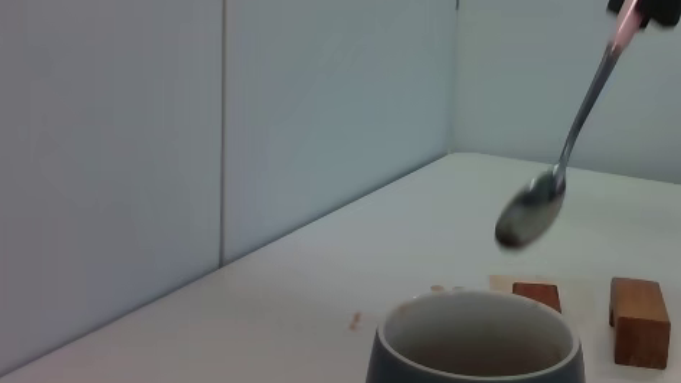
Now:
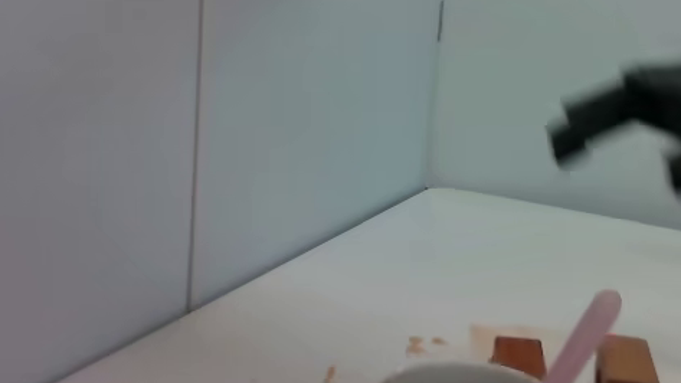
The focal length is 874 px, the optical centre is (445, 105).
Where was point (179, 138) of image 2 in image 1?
[206, 101]
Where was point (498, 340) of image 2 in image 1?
[516, 285]
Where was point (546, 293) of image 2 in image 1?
[563, 246]
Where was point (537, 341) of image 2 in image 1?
[553, 286]
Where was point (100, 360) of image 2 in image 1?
[138, 309]
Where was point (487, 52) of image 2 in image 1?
[504, 19]
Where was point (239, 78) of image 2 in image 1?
[262, 43]
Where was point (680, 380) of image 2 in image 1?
out of view
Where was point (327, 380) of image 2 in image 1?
[352, 325]
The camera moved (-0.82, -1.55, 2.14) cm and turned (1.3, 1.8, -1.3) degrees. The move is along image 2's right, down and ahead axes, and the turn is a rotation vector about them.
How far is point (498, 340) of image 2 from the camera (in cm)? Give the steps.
Same point in image 1: (516, 285)
Lens distortion: small
With the camera's turn undone = (516, 285) rotated by (-1.3, -1.8, 1.3) degrees = (484, 307)
Disparity in y = 307 - 340 = -33 px
Pixels from centre = 307 - 105 = 202 px
Depth = (focal length · move down - pixels from centre · move ahead) / disparity = (874 · (-1.55) - 202 · 2.14) / (-33) = (-1354.7 - 432.28) / (-33) = -1786.98 / (-33) = 54.2 cm
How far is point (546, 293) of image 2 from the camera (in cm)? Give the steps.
Same point in image 1: (563, 246)
Lens distortion: small
With the camera's turn undone = (563, 246) rotated by (-1.3, -1.8, 1.3) degrees = (532, 268)
Disparity in y = 268 - 293 = -25 px
Pixels from centre = 268 - 105 = 163 px
Depth = (focal length · move down - pixels from centre · move ahead) / disparity = (874 · (-1.55) - 163 · 2.14) / (-25) = (-1354.7 - 348.82) / (-25) = -1703.52 / (-25) = 68.1 cm
